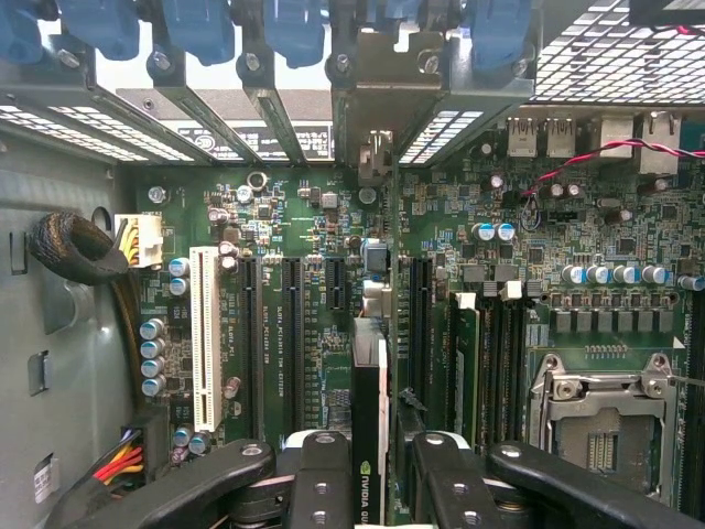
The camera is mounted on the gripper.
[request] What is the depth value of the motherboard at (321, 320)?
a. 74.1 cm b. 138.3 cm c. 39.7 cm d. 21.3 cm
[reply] d. 21.3 cm
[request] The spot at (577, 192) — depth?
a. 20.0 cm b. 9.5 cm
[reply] a. 20.0 cm
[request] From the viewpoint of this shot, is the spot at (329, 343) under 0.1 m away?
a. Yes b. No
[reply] b. No
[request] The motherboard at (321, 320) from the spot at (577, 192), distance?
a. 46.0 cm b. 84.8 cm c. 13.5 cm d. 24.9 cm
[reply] c. 13.5 cm
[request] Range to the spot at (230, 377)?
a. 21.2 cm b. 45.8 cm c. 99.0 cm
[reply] a. 21.2 cm
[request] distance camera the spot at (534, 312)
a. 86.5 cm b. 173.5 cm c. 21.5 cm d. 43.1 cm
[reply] c. 21.5 cm
